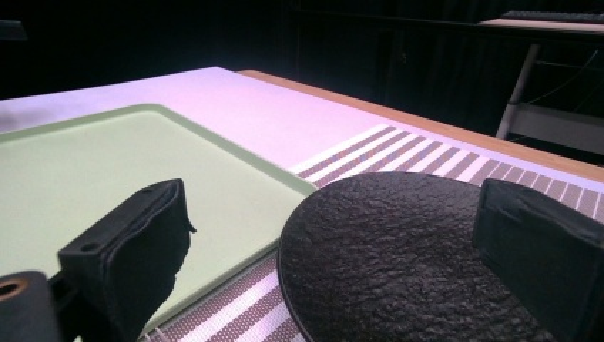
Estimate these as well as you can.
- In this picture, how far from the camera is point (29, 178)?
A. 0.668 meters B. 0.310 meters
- B.
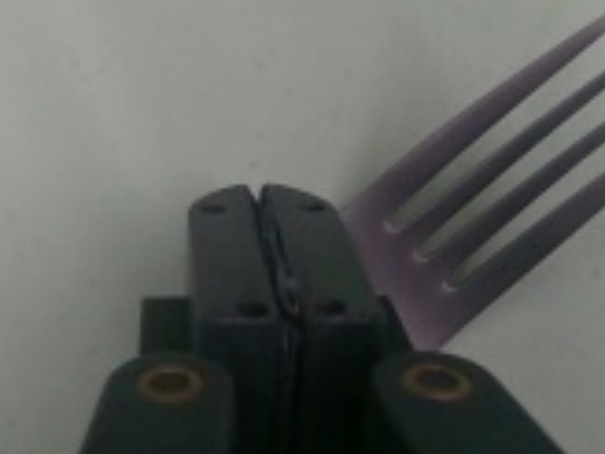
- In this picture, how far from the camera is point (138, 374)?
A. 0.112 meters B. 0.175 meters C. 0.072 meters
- C.
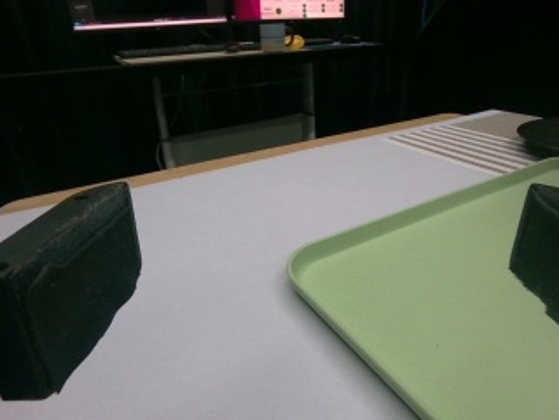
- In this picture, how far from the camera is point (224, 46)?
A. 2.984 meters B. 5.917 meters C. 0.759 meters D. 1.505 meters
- D.
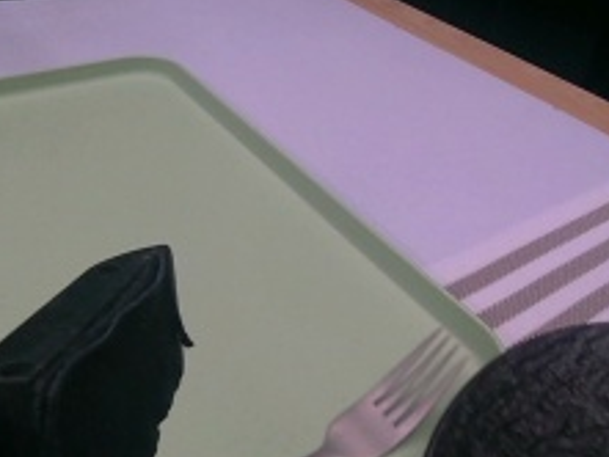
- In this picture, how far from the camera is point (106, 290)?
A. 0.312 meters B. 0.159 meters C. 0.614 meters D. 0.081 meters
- D.
